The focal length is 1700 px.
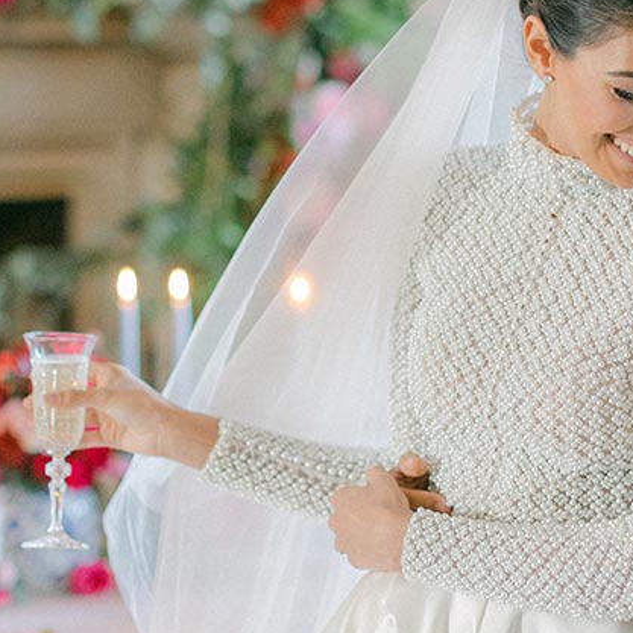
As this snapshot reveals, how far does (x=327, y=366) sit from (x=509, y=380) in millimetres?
377

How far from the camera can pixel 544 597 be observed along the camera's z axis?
6.42 ft

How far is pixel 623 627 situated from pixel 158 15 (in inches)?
107

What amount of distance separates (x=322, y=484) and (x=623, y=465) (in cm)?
43

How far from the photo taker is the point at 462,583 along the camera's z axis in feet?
6.59

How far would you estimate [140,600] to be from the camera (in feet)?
8.37

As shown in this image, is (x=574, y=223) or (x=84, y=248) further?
(x=84, y=248)

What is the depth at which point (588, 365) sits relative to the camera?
2012 millimetres

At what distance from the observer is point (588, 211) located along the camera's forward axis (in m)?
2.07

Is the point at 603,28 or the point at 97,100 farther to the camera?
the point at 97,100

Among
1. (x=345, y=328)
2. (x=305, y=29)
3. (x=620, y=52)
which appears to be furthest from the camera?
(x=305, y=29)

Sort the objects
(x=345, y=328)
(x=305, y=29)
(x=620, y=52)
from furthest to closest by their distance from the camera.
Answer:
(x=305, y=29) > (x=345, y=328) > (x=620, y=52)

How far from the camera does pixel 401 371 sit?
2222mm

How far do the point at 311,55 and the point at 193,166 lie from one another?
447 mm

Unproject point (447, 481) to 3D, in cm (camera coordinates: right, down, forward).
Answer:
(16, 21, 215)

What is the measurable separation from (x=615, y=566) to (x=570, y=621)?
134 millimetres

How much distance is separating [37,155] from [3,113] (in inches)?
6.2

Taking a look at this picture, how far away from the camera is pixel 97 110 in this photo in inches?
189

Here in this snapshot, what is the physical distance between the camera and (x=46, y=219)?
5.02 m

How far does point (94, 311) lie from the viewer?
484 centimetres

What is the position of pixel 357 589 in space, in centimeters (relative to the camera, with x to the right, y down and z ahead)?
(5, 35, 222)

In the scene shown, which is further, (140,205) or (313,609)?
(140,205)

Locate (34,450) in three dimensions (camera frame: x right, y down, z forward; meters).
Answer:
(-0.52, 0.25, 3.20)
